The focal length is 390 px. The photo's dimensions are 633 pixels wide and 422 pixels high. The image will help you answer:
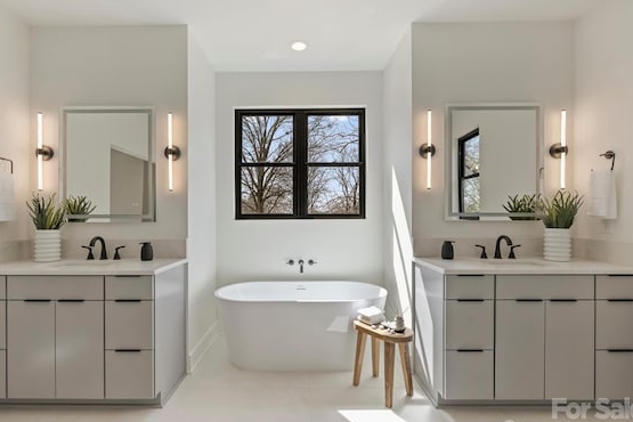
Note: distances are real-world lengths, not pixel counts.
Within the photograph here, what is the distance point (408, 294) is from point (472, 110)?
1.50m

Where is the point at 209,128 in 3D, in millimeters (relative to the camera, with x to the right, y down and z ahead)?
(-1028, -788, 3698)

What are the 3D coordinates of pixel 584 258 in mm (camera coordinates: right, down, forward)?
(1961, 349, 2895)

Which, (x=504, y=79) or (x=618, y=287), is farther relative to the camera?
(x=504, y=79)

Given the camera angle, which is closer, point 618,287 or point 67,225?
point 618,287

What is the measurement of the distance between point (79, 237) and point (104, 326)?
3.14 ft

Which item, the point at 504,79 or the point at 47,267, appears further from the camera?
the point at 504,79

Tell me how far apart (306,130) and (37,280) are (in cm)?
272

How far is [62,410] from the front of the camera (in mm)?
2349

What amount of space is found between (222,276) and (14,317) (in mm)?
1863

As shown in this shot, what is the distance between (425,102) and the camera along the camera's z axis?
299cm

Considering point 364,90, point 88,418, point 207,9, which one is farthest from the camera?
point 364,90

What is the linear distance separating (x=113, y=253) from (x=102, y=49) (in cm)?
157

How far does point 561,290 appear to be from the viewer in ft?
7.79

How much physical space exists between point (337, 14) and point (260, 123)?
1525 millimetres

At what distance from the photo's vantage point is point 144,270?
2.33 meters

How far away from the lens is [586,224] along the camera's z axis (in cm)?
290

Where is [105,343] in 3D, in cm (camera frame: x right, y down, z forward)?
(-130, 82, 233)

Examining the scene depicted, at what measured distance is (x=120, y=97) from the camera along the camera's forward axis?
9.75 ft

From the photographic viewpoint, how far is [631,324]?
2385 mm

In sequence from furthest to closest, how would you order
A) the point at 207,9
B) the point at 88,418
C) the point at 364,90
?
the point at 364,90 → the point at 207,9 → the point at 88,418

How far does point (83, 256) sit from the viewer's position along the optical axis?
9.62ft

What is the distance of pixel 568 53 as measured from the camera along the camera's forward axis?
305 cm
